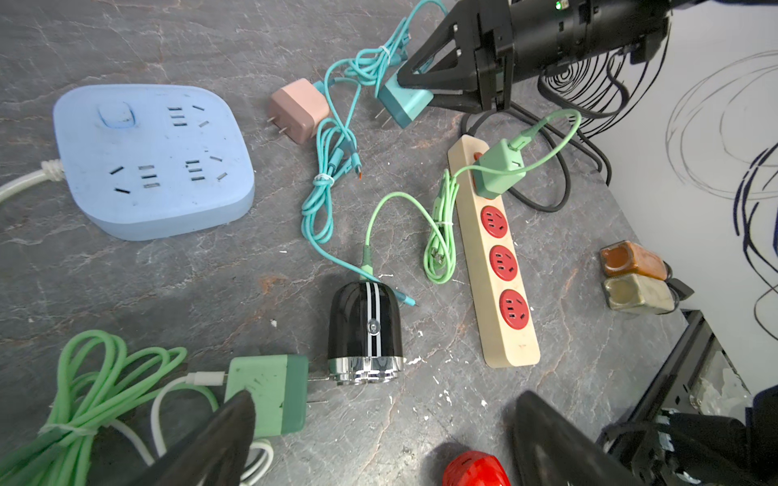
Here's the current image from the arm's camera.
If a depth image from this camera shows near things brighter, would the green charger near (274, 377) appear darker than the beige power strip?
A) no
B) yes
A
If the image is given a quarter turn clockwise, would the beige power strip end up above or below the shaver?
A) below
B) above
A
In a depth map coloured red for near and blue for far, would the green charger be redder than the beige power strip?
A) yes
B) no
A
If the shaver stays put and the beige power strip is nudged so they separate, which way is the beige power strip nudged, right or left, as the camera sees it?
A) right
B) left
A
